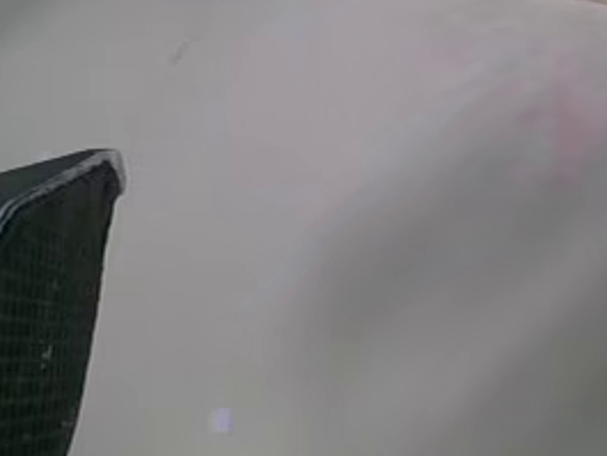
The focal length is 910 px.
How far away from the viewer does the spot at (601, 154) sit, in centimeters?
The camera is 16.8 centimeters from the spot at (601, 154).
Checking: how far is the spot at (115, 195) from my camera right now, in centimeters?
It's about 10.2 centimeters away.
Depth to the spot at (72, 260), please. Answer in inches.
That's 3.4 inches.
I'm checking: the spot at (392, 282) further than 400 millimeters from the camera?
no
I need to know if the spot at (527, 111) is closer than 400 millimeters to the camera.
yes
